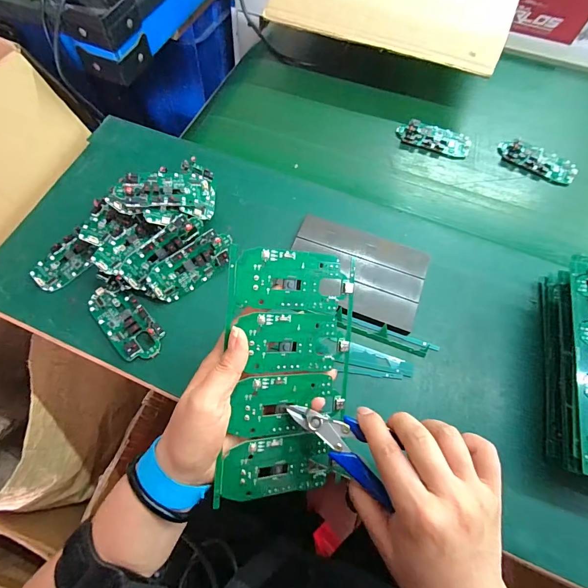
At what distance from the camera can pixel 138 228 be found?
0.391 meters

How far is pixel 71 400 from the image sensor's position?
55.9 cm

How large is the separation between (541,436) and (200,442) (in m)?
0.311

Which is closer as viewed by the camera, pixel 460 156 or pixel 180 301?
pixel 180 301

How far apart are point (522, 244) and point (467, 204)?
79 millimetres

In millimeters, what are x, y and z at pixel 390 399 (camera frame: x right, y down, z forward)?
(93, 102, 360)

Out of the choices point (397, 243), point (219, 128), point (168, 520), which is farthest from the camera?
point (219, 128)

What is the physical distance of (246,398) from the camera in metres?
0.270

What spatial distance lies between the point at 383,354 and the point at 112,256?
0.985 feet

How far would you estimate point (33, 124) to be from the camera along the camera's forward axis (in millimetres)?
458

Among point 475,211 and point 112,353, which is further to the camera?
point 475,211

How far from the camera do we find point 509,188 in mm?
486

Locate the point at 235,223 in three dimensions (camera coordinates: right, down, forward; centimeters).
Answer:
(-7.2, -8.6, 43.5)

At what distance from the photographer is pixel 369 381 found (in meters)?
0.364

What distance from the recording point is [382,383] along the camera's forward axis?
365 millimetres

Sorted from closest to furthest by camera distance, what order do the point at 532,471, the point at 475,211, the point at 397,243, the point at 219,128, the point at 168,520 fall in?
the point at 168,520 < the point at 532,471 < the point at 397,243 < the point at 475,211 < the point at 219,128

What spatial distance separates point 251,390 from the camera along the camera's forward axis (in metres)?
0.271

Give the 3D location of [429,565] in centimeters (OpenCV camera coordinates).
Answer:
(7.9, 15.8, 22.0)

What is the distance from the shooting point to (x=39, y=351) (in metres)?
0.502

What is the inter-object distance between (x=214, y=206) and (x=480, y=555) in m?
0.388

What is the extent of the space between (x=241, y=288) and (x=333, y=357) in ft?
0.323

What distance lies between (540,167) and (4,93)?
0.695 m

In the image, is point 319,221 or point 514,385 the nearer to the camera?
point 514,385
